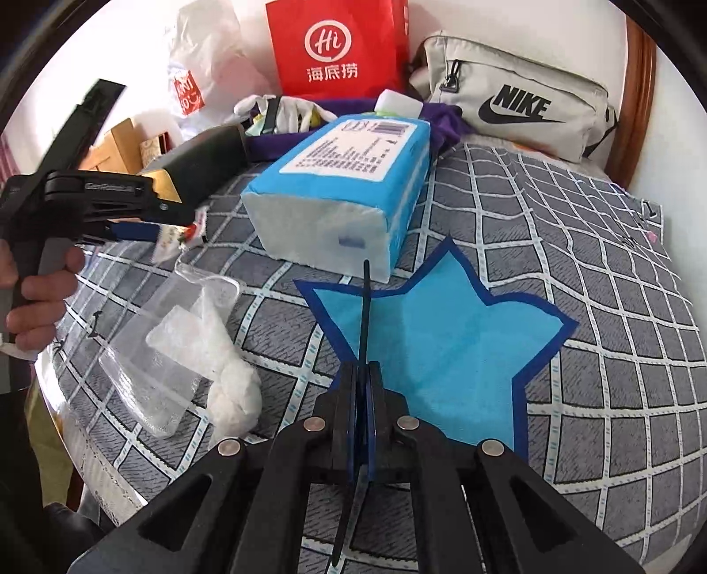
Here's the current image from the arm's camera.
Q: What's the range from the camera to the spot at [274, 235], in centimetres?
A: Roughly 16.0 centimetres.
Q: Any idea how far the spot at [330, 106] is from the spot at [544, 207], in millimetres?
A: Roughly 384 millimetres.
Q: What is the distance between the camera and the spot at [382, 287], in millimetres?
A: Roughly 157 millimetres.
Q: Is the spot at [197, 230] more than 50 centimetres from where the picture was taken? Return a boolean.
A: False
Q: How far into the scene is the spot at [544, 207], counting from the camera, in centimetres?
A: Roughly 20.4 centimetres.
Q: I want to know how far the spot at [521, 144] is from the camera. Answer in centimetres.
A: Roughly 32.7 centimetres.
